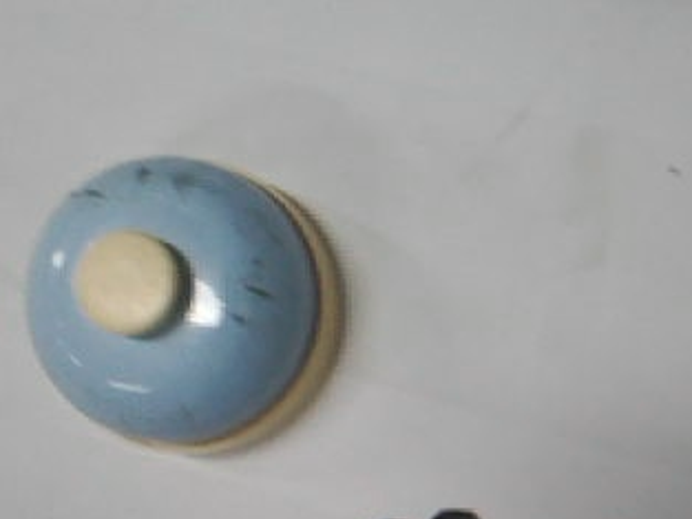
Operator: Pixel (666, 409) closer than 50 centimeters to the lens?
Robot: yep
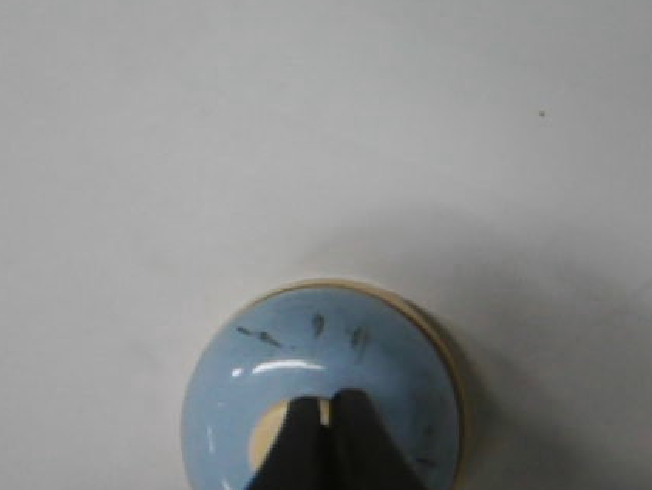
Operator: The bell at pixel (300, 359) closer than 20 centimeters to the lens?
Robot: yep
